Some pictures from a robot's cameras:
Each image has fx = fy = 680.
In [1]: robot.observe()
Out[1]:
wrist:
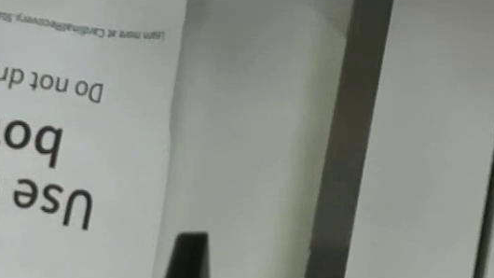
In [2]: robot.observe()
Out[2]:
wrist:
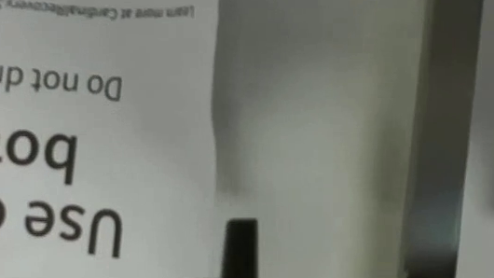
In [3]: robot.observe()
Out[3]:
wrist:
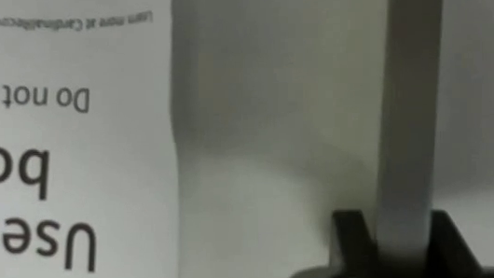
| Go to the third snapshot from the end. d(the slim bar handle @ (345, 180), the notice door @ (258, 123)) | 4.2 centimeters |
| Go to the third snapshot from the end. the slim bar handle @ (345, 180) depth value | 20.9 centimeters |
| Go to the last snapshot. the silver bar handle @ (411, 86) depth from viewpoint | 15.1 centimeters |
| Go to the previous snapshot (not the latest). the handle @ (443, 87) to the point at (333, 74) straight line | 3.4 centimeters |
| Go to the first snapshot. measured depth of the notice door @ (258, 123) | 23.7 centimeters |
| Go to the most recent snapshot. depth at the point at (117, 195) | 20.2 centimeters |
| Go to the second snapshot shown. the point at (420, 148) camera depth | 16.8 centimeters |
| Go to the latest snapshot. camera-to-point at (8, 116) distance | 20.7 centimeters |
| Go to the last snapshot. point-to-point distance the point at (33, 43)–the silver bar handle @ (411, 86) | 11.7 centimeters |
